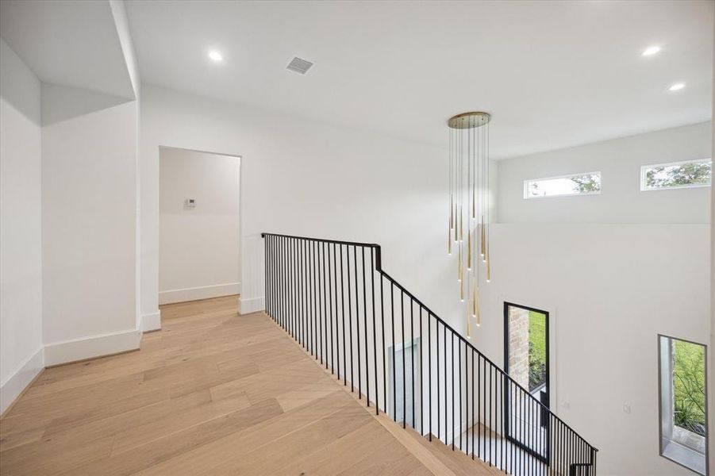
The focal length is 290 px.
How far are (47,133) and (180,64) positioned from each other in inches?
49.8

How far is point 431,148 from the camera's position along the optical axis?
19.4ft

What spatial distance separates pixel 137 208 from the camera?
108 inches

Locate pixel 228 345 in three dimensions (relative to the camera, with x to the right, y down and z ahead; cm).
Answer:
(-127, 105, 280)

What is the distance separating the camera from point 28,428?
1.64 metres

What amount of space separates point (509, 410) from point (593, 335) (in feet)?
7.60

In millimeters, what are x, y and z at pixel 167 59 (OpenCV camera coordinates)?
(-1807, -1705, 2727)

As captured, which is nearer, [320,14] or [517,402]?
[320,14]

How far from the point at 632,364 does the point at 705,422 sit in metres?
0.94

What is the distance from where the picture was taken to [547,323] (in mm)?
5609

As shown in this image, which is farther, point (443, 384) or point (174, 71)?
point (443, 384)

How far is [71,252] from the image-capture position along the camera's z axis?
2361 mm

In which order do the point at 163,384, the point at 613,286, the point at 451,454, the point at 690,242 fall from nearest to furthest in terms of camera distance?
the point at 163,384 < the point at 451,454 < the point at 690,242 < the point at 613,286

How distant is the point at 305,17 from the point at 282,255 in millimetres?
2368

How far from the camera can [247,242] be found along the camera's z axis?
3.76 metres

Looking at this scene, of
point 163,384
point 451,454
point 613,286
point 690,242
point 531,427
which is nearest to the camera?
point 163,384

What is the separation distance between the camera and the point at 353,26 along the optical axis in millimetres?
2299

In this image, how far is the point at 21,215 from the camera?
197 cm

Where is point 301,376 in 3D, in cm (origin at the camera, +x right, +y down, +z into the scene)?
(-44, 109, 226)

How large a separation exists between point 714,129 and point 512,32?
156 cm

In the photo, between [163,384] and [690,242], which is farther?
[690,242]

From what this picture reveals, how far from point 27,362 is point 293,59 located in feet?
10.5

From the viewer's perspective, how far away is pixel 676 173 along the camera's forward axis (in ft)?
15.3
